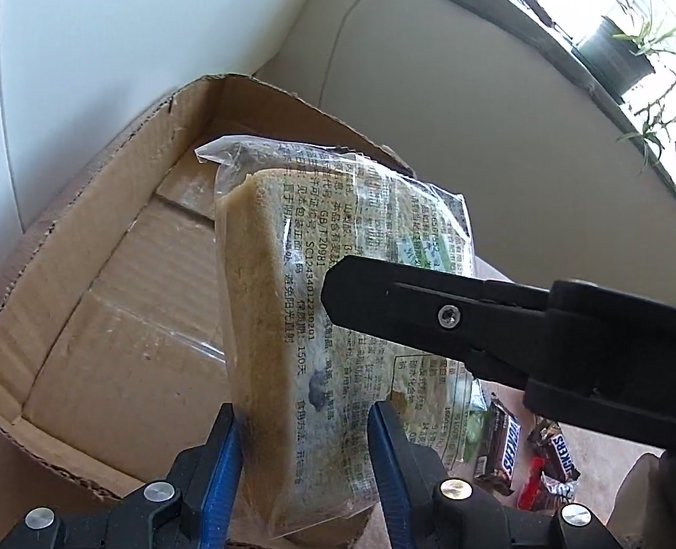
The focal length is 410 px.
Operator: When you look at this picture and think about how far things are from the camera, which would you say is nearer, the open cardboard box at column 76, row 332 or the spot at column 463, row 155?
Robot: The open cardboard box at column 76, row 332
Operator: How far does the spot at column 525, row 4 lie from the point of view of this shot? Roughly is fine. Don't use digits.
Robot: Seventy-five centimetres
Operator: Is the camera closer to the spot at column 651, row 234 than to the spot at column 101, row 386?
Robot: No
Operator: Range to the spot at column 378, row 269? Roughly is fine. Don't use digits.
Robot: Ten centimetres
